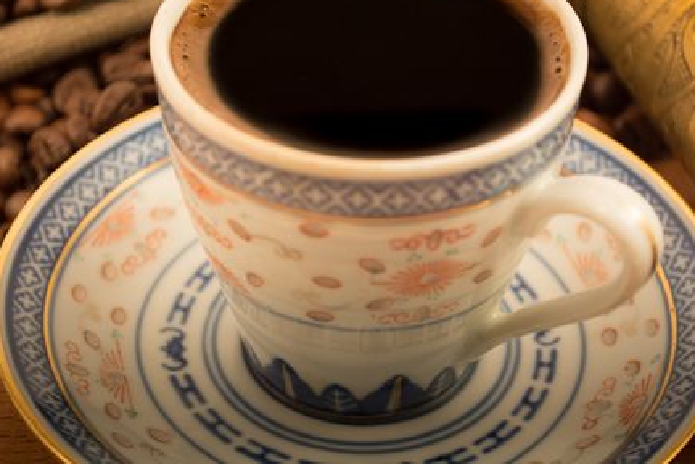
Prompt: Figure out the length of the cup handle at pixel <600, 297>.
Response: About 0.036 meters.

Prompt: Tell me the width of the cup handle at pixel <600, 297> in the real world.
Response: About 0.022 meters.

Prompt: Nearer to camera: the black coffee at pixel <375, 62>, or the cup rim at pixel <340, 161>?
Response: The cup rim.

